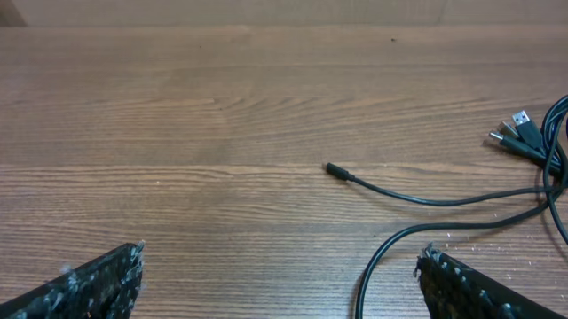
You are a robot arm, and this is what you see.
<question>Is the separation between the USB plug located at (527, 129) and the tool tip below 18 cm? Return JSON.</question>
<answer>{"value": false}</answer>
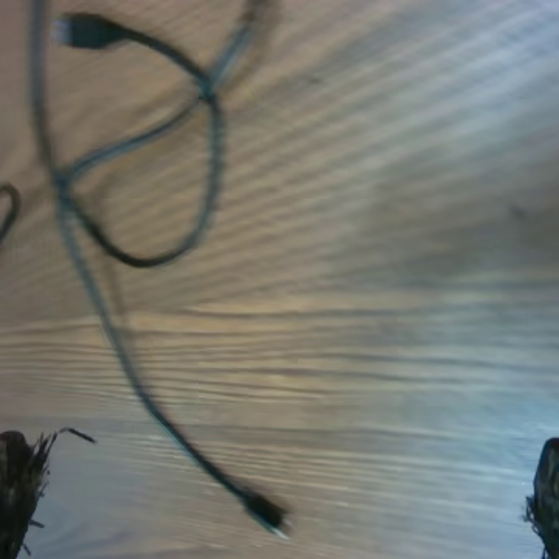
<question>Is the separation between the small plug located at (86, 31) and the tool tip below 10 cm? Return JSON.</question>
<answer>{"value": false}</answer>
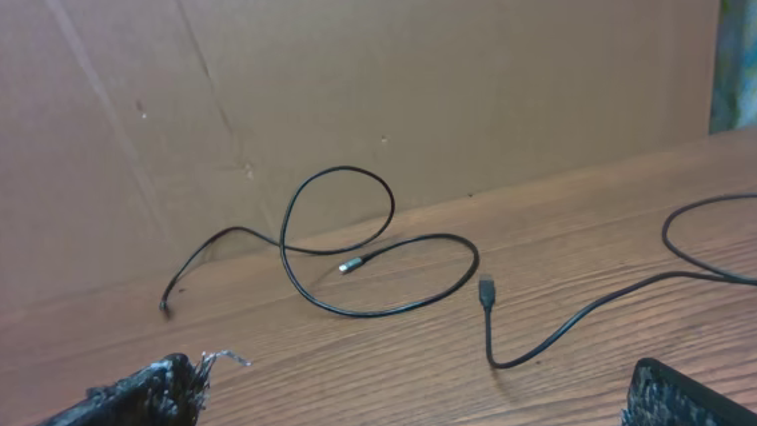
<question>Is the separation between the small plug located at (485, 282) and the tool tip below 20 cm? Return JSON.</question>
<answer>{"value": false}</answer>
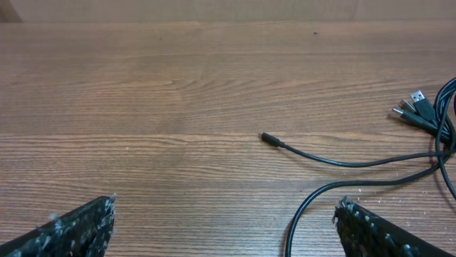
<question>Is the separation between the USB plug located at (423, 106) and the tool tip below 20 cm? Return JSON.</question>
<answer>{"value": false}</answer>
